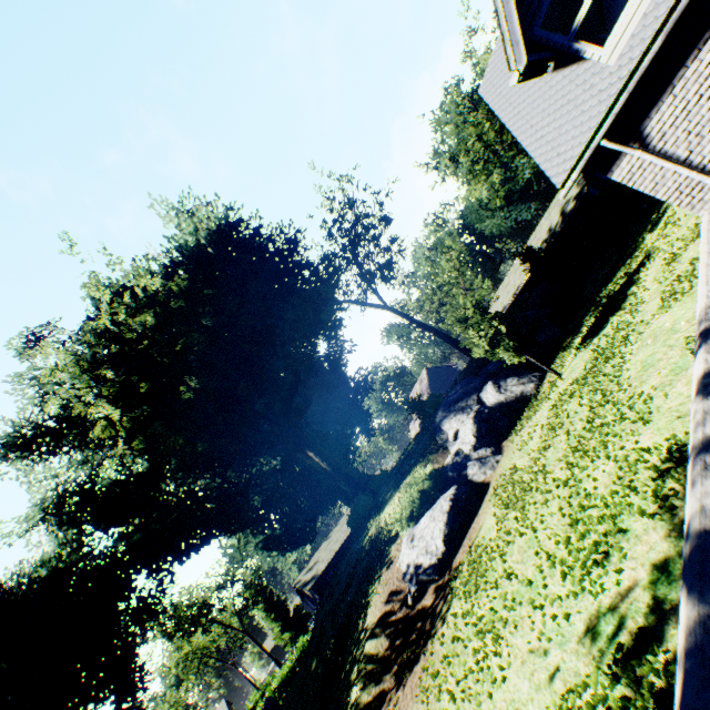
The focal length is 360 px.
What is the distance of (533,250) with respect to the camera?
2911 cm

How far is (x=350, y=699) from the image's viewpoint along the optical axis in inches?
400

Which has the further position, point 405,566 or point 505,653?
point 405,566

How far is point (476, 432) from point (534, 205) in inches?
3050

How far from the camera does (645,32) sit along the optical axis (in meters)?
6.20

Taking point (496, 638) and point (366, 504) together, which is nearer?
point (496, 638)

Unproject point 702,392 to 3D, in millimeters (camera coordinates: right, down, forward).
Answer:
(3502, 374, 3574)

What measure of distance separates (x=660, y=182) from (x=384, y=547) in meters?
15.0

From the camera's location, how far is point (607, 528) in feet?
17.0

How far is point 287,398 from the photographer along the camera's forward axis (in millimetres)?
32406

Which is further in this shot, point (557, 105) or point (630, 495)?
point (557, 105)

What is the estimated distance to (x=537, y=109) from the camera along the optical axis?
29.7 ft

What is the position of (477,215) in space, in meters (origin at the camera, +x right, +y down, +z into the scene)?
(25.66, -29.14, 74.31)

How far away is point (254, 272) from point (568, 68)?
80.9 feet

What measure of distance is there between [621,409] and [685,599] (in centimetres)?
585

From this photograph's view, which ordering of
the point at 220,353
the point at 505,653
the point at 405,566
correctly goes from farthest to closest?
the point at 220,353
the point at 405,566
the point at 505,653

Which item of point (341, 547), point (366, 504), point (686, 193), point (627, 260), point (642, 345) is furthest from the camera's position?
point (341, 547)

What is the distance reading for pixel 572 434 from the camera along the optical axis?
871cm

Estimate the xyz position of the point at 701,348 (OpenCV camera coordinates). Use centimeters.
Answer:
(398, -7, 407)

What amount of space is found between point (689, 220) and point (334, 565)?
49430 mm

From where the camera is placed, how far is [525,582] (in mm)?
6289

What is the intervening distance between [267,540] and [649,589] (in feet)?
136

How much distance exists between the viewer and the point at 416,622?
34.1 ft
